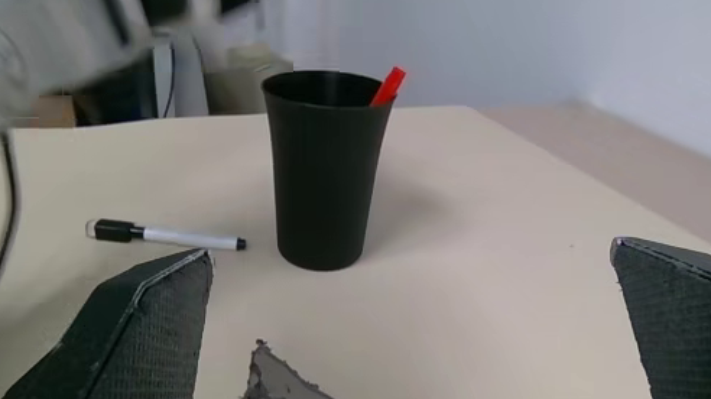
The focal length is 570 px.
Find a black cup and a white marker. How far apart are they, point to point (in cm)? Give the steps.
Black cup: at (335, 220), depth ~ 36.1 cm
White marker: at (104, 230), depth ~ 38.1 cm
Offset across the image ~ 15.6 cm
Depth offset = 38.1 - 36.1 = 2.0 cm
Straight-line distance = sqrt(offset across the image**2 + depth offset**2) = sqrt(15.6**2 + 2.0**2) = 15.7 cm
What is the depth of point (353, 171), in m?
0.349
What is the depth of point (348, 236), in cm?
37.5
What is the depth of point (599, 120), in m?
0.735
